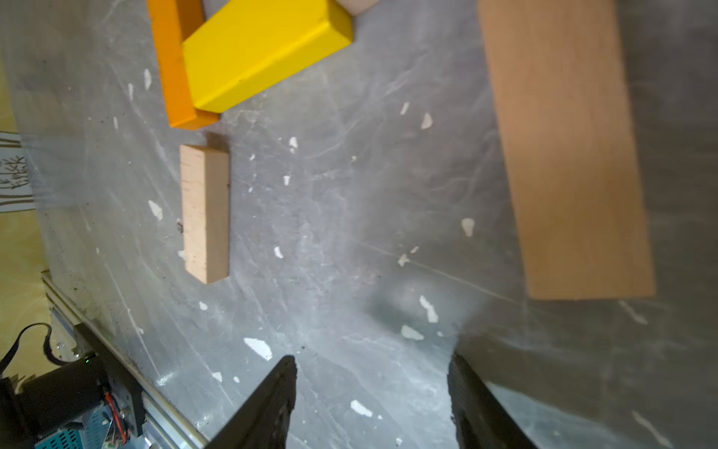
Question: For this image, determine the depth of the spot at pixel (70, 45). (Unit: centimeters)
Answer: About 24.4 centimeters

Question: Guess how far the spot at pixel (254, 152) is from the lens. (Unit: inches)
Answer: About 5.4 inches

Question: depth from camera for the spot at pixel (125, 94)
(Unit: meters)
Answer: About 0.203 meters

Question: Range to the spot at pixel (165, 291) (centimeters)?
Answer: About 22.6 centimeters

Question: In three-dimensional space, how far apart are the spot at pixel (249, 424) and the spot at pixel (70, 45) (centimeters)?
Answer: About 37.7 centimeters

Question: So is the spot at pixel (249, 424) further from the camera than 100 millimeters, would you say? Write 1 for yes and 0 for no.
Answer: 0

